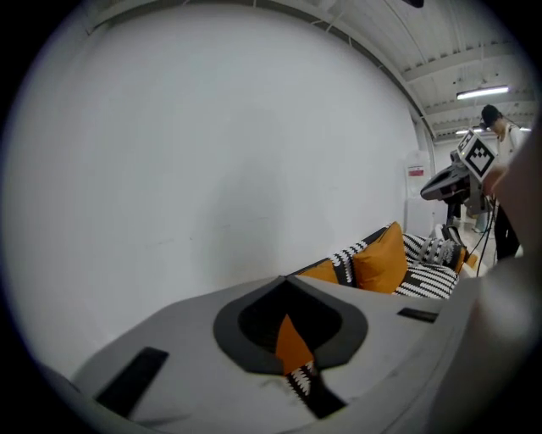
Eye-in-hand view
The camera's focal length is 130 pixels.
- i need the depth for the spot at pixel (304, 107)
1: 0.302 metres 2: 0.501 metres
- 2
- i need the depth for the spot at pixel (219, 125)
1: 0.201 metres 2: 0.106 metres 3: 0.382 metres 4: 0.724 metres
- 3
- i need the depth for the spot at pixel (370, 269)
1: 0.495 metres 2: 1.488 metres 3: 0.858 metres
- 1
- i need the depth for the spot at pixel (201, 154)
1: 0.374 metres 2: 0.158 metres 3: 0.243 metres
- 1
- i need the depth for the spot at pixel (286, 210)
1: 0.250 metres 2: 1.073 metres 3: 0.120 metres 4: 0.517 metres
- 4
- i need the depth for the spot at pixel (332, 186)
1: 0.935 metres 2: 0.599 metres
- 2
- How far apart, point to point, are the spot at pixel (201, 154) and the spot at pixel (370, 269)?
1: 0.386 metres 2: 0.176 metres 3: 0.080 metres 4: 0.846 metres
- 4
- Are the camera and the spot at pixel (312, 135) separated by more than 0.2 metres?
1: No 2: Yes
- 2
